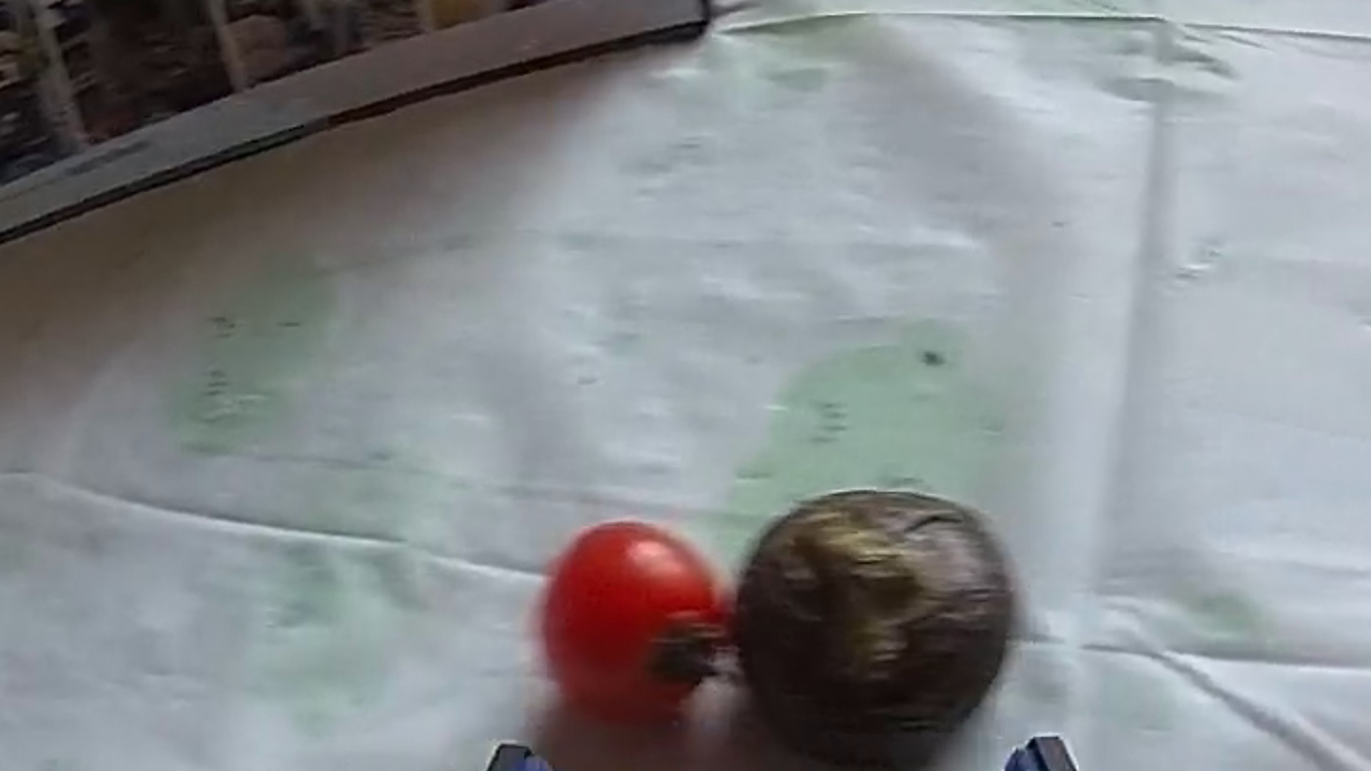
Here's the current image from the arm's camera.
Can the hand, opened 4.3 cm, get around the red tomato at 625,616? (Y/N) Y
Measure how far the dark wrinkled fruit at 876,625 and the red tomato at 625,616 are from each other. 3.4 cm
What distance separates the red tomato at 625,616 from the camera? 15.7 cm
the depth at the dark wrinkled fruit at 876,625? 14.8 cm
